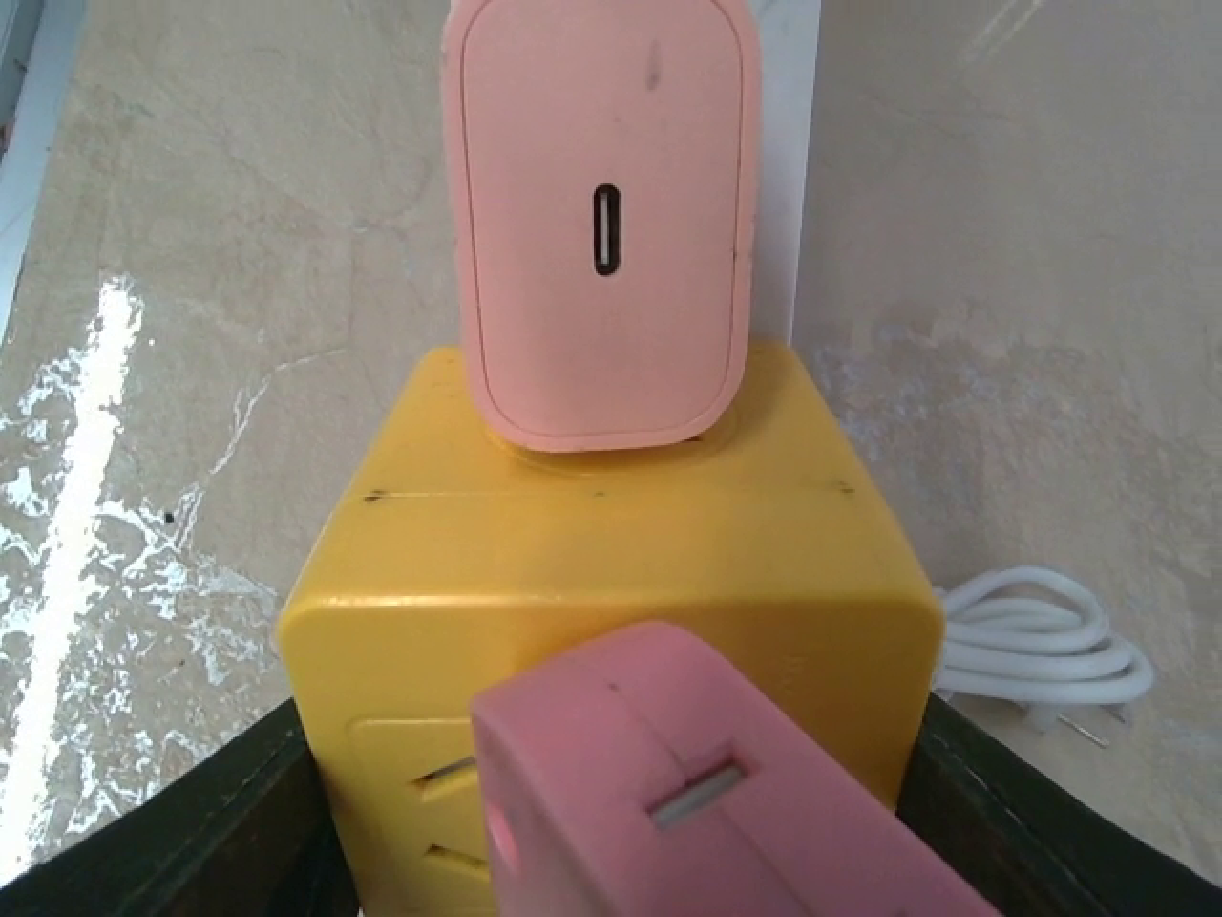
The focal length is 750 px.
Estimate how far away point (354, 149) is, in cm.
26.2
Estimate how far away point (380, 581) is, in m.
0.064
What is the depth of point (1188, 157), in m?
0.388
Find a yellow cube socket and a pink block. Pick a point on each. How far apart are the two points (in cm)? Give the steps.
Yellow cube socket: at (472, 554), depth: about 6.7 cm
Pink block: at (638, 717), depth: about 5.4 cm
Offset across the image: about 1.7 cm
Depth offset = 6.7 - 5.4 = 1.3 cm
Total distance = sqrt(offset across the image^2 + depth offset^2) = sqrt(1.7^2 + 1.3^2) = 2.1 cm
